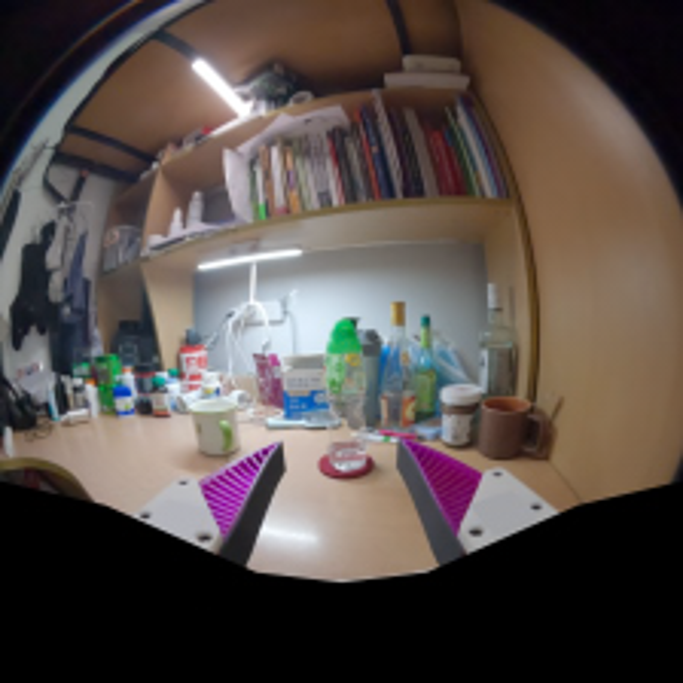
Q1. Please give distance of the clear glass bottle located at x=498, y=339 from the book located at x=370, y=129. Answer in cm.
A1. 52.8 centimeters

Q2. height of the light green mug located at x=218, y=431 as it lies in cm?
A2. 9.1 centimeters

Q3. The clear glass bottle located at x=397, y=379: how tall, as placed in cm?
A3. 25.0 centimeters

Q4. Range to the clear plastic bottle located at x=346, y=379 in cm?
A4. 36.9 centimeters

